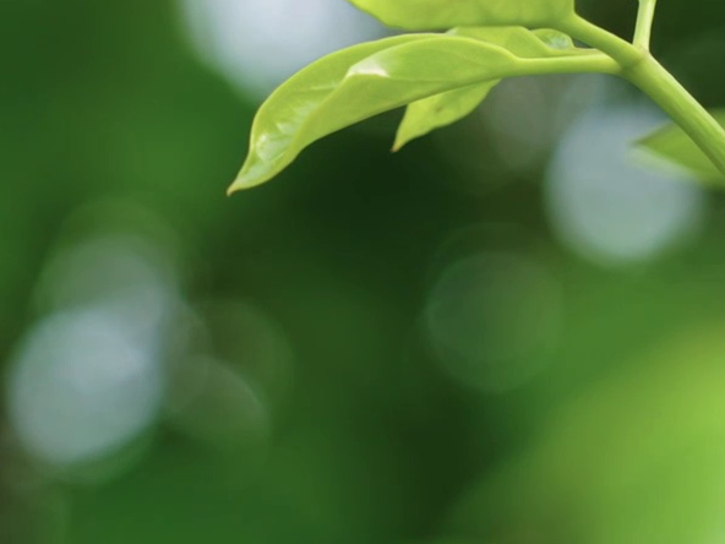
<question>From the camera, how far is the curled new leaf at pixel (380, 90), in mm?</question>
<answer>168</answer>
